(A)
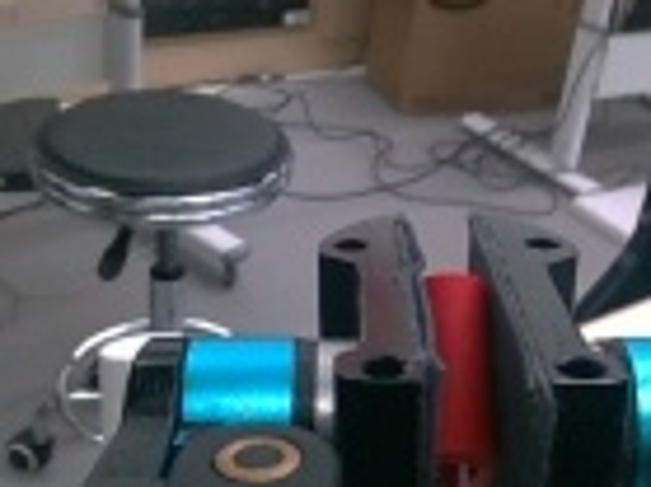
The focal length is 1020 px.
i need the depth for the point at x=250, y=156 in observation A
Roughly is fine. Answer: 1.2 m
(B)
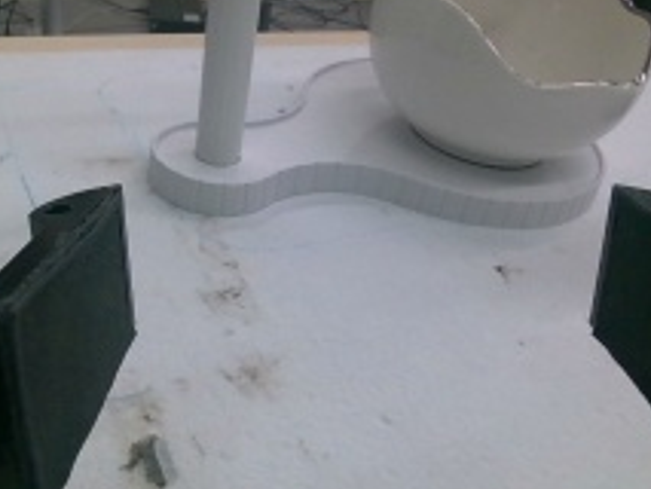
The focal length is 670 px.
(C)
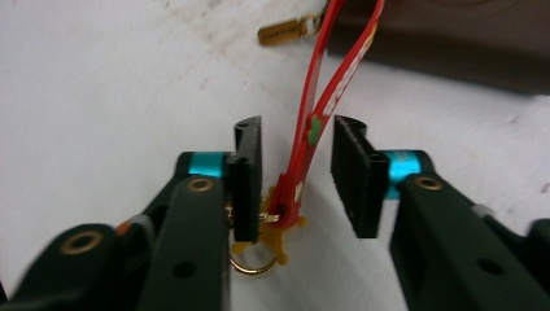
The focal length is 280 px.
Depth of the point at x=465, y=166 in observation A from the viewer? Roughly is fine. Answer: 2.6 m
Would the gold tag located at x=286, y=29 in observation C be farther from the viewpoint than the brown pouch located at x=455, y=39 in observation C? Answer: Yes
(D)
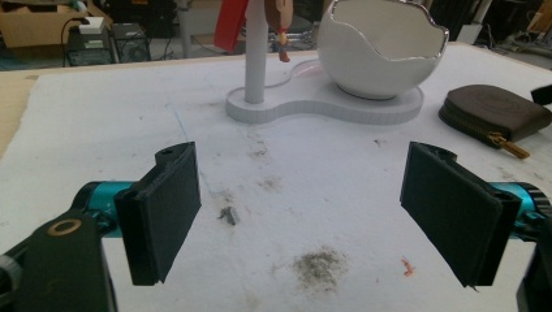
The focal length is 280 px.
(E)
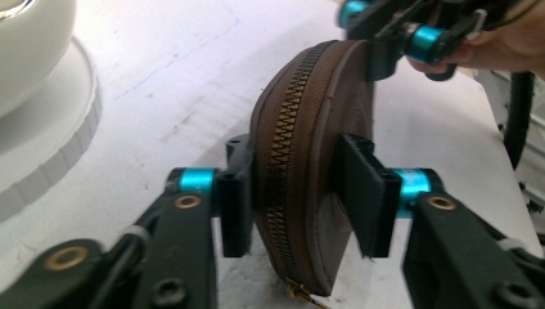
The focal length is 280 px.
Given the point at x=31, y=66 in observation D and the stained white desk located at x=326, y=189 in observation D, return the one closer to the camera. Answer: The stained white desk located at x=326, y=189 in observation D
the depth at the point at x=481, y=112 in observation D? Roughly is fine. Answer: 0.3 m
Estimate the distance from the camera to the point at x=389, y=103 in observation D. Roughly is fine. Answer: 0.3 m
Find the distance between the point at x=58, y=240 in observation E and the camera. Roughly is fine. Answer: 0.1 m
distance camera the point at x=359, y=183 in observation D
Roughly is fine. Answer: 0.2 m
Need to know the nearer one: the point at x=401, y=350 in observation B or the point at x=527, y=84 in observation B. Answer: The point at x=401, y=350 in observation B
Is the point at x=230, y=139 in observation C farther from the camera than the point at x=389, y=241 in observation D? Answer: No
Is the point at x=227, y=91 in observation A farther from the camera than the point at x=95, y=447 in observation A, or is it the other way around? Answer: The point at x=227, y=91 in observation A
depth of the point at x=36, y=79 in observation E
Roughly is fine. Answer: 0.1 m
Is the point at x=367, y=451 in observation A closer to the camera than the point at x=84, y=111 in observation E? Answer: Yes
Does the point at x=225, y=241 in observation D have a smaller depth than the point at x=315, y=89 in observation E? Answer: No
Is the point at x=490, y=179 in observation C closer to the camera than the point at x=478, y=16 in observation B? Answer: Yes
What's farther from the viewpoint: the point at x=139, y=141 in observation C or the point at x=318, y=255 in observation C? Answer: The point at x=139, y=141 in observation C
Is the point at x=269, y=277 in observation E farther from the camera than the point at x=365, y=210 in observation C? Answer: Yes
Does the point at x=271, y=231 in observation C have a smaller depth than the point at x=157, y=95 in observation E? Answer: Yes
